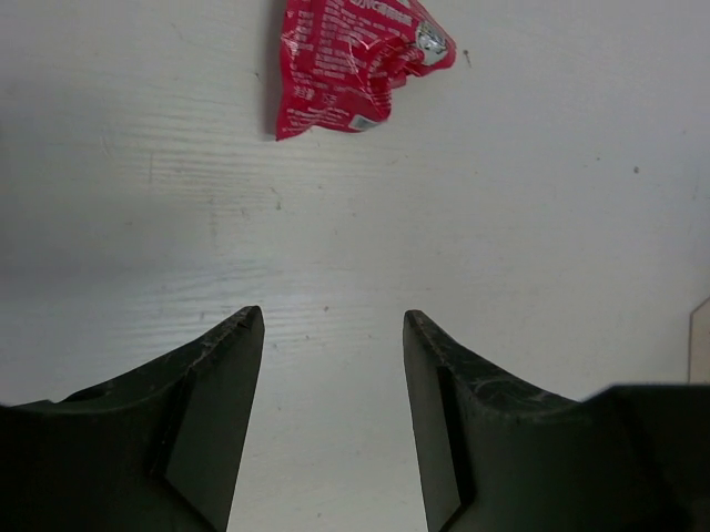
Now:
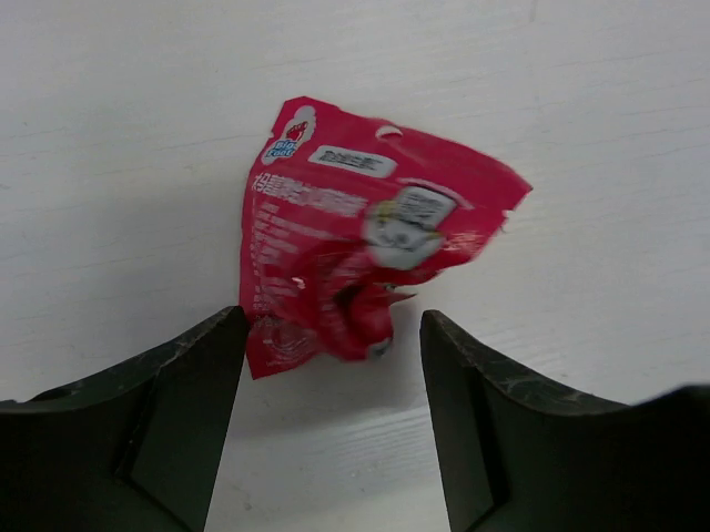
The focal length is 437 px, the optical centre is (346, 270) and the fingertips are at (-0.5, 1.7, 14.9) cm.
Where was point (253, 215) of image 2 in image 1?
out of view
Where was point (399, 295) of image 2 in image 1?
[405, 79]
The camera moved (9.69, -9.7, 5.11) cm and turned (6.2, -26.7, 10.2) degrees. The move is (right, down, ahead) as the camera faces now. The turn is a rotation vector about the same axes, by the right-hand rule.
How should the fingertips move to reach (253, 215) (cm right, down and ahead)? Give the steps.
Same point in image 1: out of view, so can't triangulate
Depth by eye: about 13.0 cm
Right of the camera = (x - centre x) * depth / focal length = (253 - 346) * 13.0 / 437 = -2.8 cm
Down from the camera = (y - centre y) * depth / focal length = (215 - 270) * 13.0 / 437 = -1.6 cm
From the fingertips = (right, down, depth) - fingertips = (-2.8, -1.6, 13.0) - (-0.5, 1.7, 14.9) = (-2.3, -3.3, -1.9) cm
Is that point where the fingertips would close? no
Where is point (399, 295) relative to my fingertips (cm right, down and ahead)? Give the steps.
Same point in image 1: (405, 79)
Lens distortion: small
With the camera's turn undone = (405, 79) rotated by (-6.2, 26.7, -10.2) degrees = (596, 78)
Disparity in y = 78 - 295 = -217 px
Pixels from centre = 78 - 270 = -192 px
Depth = (focal length * move down - pixels from centre * move ahead) / disparity = (437 * (-9.7) - (-192) * 5.11) / (-217) = (-4238.9 - (-981.12)) / (-217) = -3257.78 / (-217) = 15.0 cm
Right of the camera = (x - centre x) * depth / focal length = (399 - 346) * 15.0 / 437 = 1.8 cm
Down from the camera = (y - centre y) * depth / focal length = (295 - 270) * 15.0 / 437 = 0.9 cm
From the fingertips = (right, down, depth) - fingertips = (1.8, 0.9, 15.0) - (-0.5, 1.7, 14.9) = (2.3, -0.8, 0.1) cm
Is that point where the fingertips would close? maybe
